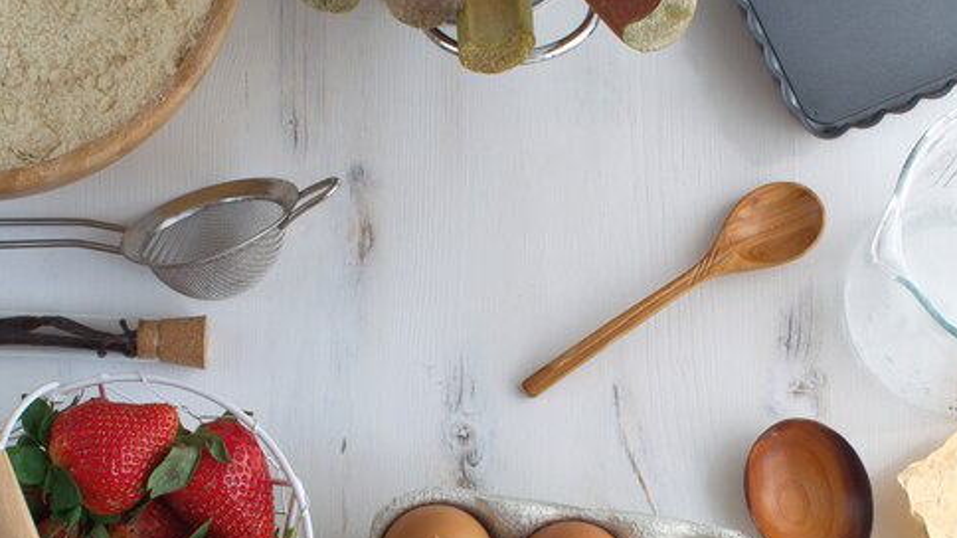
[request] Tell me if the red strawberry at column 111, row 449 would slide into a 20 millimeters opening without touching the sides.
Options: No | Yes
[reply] No
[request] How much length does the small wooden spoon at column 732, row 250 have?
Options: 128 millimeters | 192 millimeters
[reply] 128 millimeters
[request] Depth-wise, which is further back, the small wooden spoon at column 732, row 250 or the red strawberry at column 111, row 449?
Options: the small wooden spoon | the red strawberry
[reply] the small wooden spoon
